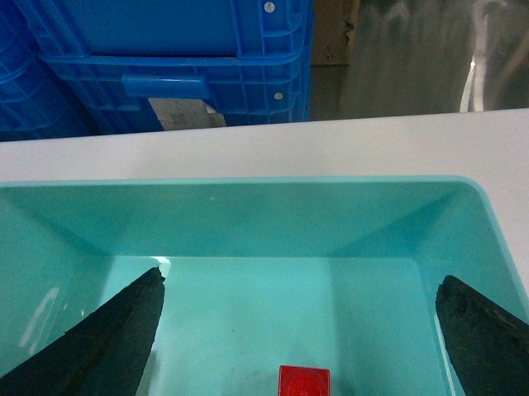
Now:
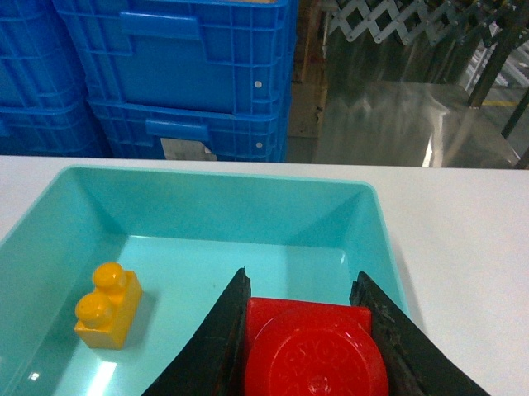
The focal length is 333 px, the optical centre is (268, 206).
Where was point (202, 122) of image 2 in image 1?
[198, 73]
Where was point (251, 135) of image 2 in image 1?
[267, 85]
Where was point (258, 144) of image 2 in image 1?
[277, 95]
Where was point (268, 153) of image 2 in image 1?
[291, 104]
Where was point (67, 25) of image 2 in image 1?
out of view
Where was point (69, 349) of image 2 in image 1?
out of view
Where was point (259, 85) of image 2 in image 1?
[272, 8]
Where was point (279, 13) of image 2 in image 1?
out of view
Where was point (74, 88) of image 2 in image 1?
[18, 42]
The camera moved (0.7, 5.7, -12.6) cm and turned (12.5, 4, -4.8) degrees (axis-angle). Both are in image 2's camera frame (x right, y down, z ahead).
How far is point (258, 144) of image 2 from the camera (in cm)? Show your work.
Same point in image 1: (277, 95)
Lens distortion: small
With the camera's turn undone = (277, 95) rotated by (-12.5, -4, 4.8) degrees = (260, 171)
Shift in y = 171 − 144 = 27 px
Pixels from centre = 171 − 206 = -35 px
Depth = (focal length × move down − pixels from centre × move ahead) ÷ shift = (333 × 5.7 − (-35) × (-12.6)) ÷ 27 = (1898.1 − 441) ÷ 27 = 1457.1 ÷ 27 = 54.0 cm
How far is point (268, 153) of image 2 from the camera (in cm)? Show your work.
Same point in image 1: (291, 104)
Lens distortion: small
With the camera's turn undone = (291, 104) rotated by (-12.5, -4, 4.8) degrees = (272, 181)
Shift in y = 181 − 153 = 28 px
Pixels from centre = 181 − 206 = -25 px
Depth = (focal length × move down − pixels from centre × move ahead) ÷ shift = (333 × 5.7 − (-25) × (-12.6)) ÷ 28 = (1898.1 − 315) ÷ 28 = 1583.1 ÷ 28 = 56.5 cm
